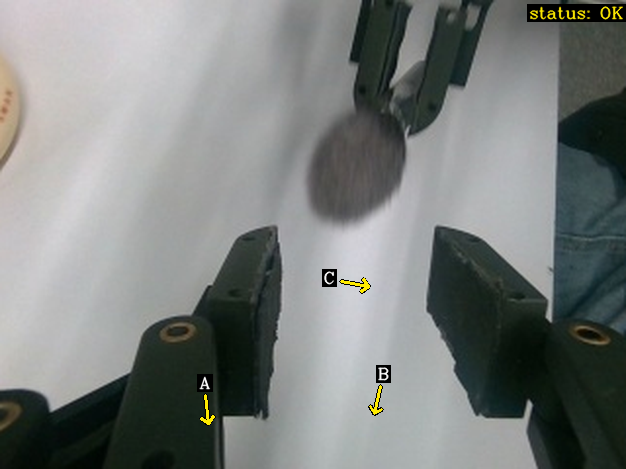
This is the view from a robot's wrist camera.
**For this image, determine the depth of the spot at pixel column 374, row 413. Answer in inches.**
About 7.0 inches from the camera.

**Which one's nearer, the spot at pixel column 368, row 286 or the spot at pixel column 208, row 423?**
The spot at pixel column 208, row 423, it seems.

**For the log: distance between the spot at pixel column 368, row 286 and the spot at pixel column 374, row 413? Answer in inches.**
They're about 2.2 inches apart.

